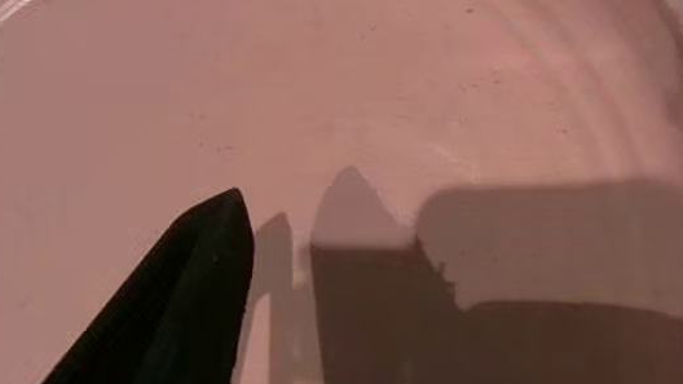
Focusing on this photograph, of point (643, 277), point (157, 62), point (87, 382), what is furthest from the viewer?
point (157, 62)

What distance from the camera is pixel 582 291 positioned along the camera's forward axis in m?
0.14

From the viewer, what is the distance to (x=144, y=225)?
0.18 m

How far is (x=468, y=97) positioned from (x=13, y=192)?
3.94 inches

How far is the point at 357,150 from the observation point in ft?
0.55

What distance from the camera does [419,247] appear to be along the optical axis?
0.515ft

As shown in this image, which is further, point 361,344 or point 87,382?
point 361,344

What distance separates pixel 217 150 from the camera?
178mm

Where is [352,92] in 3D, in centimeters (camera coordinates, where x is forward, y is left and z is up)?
(16.9, -0.3, 1.9)

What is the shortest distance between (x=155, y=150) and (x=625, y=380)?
0.347ft

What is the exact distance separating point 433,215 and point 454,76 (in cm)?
2.7

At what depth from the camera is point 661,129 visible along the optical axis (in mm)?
137

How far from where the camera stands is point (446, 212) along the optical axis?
0.511ft

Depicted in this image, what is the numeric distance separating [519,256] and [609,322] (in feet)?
0.07

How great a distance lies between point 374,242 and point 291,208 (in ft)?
0.06

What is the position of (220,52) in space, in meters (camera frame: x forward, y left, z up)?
(0.182, 0.024, 0.028)

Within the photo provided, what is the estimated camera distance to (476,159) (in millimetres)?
155

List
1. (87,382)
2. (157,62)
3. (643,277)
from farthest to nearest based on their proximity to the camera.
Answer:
(157,62), (643,277), (87,382)

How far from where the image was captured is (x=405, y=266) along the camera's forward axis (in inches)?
6.20

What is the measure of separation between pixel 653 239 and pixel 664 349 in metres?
0.02

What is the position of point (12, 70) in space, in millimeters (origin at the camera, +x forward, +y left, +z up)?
(198, 69, 26)

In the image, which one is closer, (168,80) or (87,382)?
(87,382)
